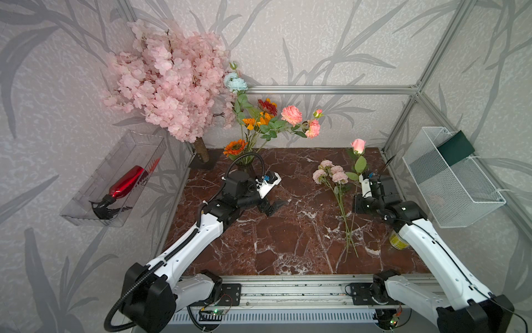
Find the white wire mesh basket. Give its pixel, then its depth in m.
(463, 196), 0.613 m
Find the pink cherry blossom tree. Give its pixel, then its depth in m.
(189, 96), 0.807 m
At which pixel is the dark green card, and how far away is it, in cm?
(457, 148), 73.3 cm
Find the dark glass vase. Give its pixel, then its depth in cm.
(242, 171), 63.7 cm
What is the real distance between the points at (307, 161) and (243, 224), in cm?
50.2
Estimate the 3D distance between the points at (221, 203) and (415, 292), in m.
0.58
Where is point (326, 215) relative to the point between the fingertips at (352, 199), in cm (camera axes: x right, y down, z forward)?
-6.8, 10.1, 15.7
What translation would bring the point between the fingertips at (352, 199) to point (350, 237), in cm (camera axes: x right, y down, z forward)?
2.0, 17.8, 8.6
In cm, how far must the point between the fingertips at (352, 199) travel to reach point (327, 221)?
19.9
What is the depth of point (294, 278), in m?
0.81
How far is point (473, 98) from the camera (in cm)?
72.2
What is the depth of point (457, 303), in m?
0.40
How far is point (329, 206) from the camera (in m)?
0.99
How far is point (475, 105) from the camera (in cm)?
71.4
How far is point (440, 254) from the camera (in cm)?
44.7
